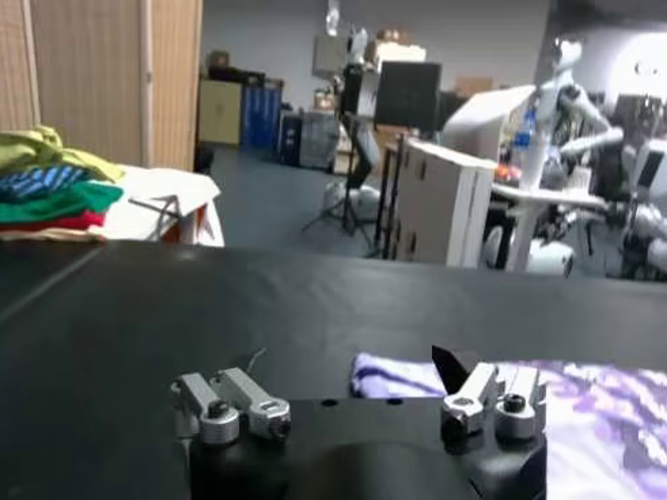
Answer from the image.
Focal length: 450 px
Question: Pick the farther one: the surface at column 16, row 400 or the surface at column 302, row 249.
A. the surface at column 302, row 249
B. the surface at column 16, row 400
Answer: A

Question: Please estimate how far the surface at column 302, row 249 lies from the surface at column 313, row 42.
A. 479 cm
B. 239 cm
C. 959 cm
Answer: A

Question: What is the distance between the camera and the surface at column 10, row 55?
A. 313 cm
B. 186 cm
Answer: B

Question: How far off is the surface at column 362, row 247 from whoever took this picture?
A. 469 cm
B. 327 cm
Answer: B

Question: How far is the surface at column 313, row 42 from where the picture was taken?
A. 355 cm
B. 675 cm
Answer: B

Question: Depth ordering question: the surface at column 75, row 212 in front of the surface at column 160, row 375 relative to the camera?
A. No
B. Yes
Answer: A

